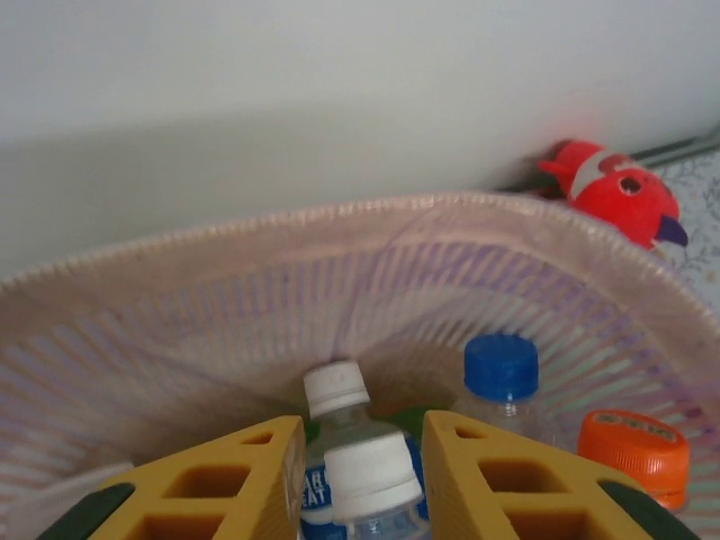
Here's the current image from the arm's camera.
Input: I'm trying to tell which is farther from the camera, pixel (169, 101) or the bin located at (338, 219).
Output: pixel (169, 101)
Input: Let me know the depth of the upright white-capped bottle located at (367, 478).
Output: roughly 5.7 in
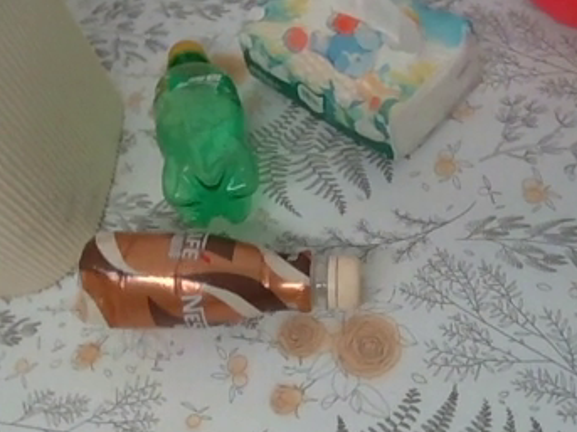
Input: Let me know the depth of the brown-labelled bottle located at (201, 281).
Output: roughly 14.7 in
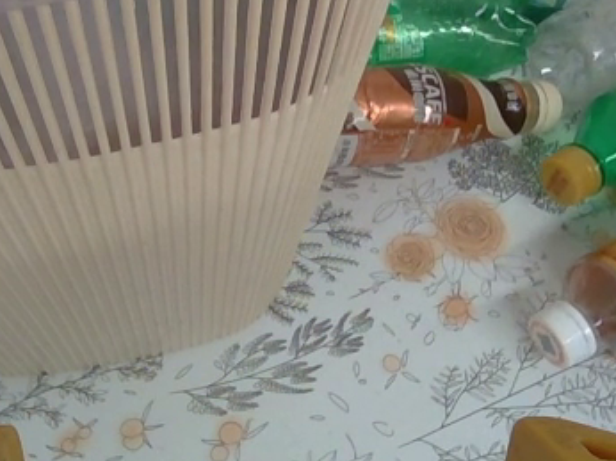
Input: Let me know the depth of the brown bottle located at (437, 107).
Output: roughly 15.3 in
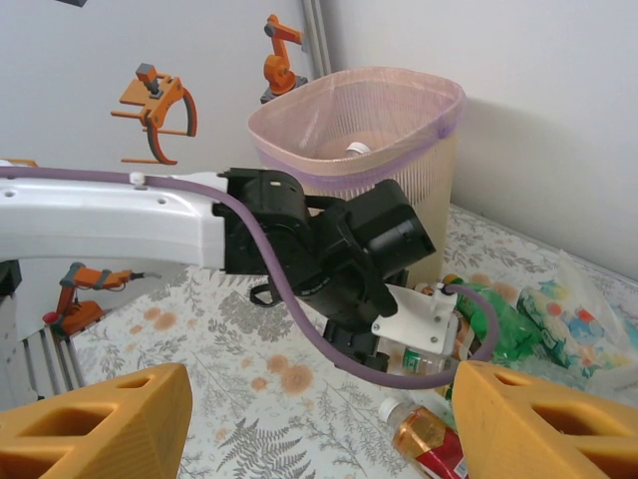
Input: Let me know the depth of the orange bottle located at (429, 440).
Output: roughly 16.2 in
